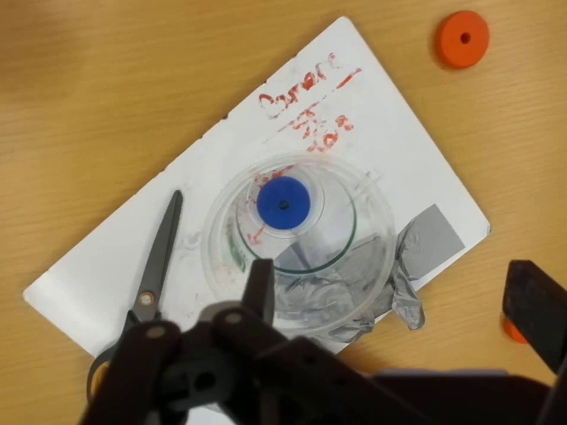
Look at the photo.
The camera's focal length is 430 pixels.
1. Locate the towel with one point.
Not in the image
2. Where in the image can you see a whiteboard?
[107, 260]
